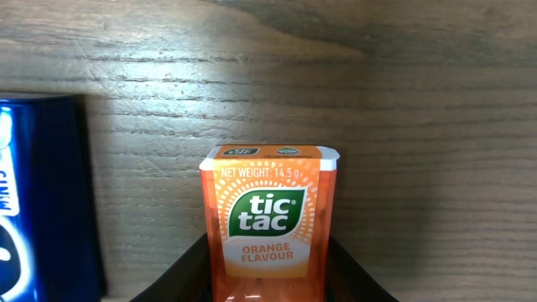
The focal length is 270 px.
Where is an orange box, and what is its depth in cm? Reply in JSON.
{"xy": [269, 181], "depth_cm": 7.1}
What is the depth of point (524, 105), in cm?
9.0
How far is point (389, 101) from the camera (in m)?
0.088
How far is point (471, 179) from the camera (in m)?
0.096
